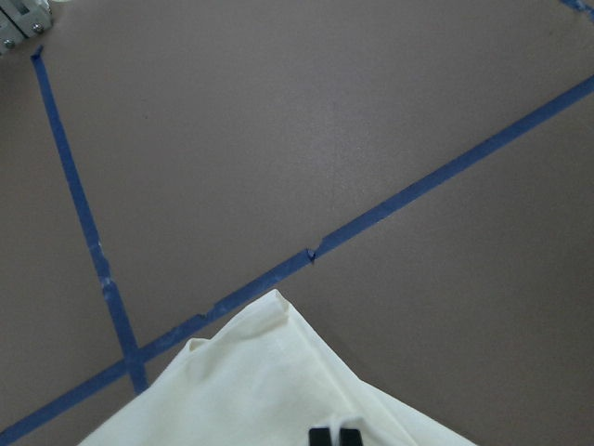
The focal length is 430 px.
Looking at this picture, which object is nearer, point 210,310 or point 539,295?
point 539,295

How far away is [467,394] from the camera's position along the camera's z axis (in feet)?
0.706

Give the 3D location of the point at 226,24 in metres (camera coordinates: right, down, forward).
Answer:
(-0.066, -0.182, 0.396)

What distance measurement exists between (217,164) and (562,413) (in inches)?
10.15

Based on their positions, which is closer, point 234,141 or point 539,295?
point 539,295

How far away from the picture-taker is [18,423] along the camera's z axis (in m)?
0.257

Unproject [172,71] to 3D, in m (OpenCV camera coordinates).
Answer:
(-0.112, -0.134, 0.382)

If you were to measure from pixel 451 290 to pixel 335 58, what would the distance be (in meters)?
0.209

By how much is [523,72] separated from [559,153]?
7.1 centimetres

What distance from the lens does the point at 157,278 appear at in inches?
11.22

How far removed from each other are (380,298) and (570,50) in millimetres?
227

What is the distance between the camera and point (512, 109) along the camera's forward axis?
0.290 m

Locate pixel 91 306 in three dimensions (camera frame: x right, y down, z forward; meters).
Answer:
(-0.137, 0.056, 0.285)

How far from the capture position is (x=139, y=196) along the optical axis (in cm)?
32.2

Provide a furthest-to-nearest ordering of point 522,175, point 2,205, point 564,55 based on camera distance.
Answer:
1. point 2,205
2. point 564,55
3. point 522,175

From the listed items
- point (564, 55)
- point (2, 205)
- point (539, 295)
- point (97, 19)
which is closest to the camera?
point (539, 295)

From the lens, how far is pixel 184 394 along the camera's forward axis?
0.240 meters

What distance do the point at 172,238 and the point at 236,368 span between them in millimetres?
105

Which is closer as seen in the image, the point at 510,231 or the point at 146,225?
the point at 510,231

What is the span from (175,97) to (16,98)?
174mm

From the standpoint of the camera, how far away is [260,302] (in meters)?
0.259

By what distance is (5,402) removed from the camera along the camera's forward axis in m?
0.265

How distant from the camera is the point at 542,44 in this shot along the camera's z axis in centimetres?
31.0
